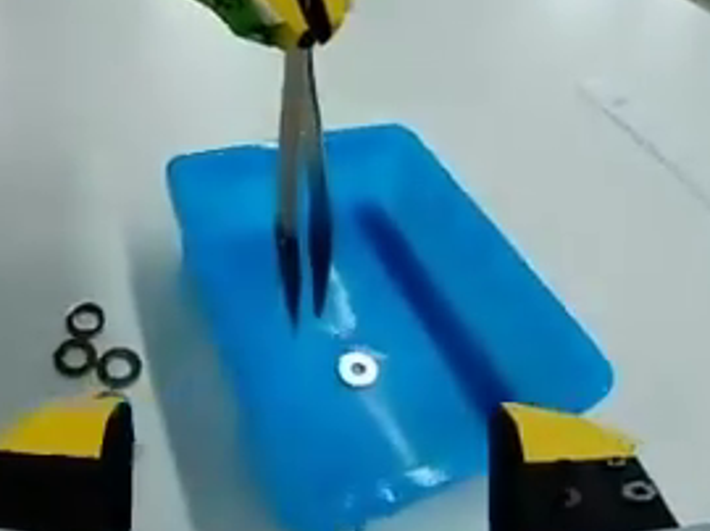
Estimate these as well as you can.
[INFO] camera distance difference the point at (619,90) vs the point at (203,356) (mm): 243
[INFO] the point at (111,109) to the point at (11,206) dist (mm): 110
[INFO] distance from the point at (251,222) to the point at (256,335) (mm): 60
[INFO] depth of the point at (251,222) (mm): 267
[INFO] camera distance the point at (111,109) minus the point at (11,206) (mm): 76
[INFO] the point at (443,277) distance from lens (mm): 260
[INFO] camera-to-point at (256,335) distance (mm): 236
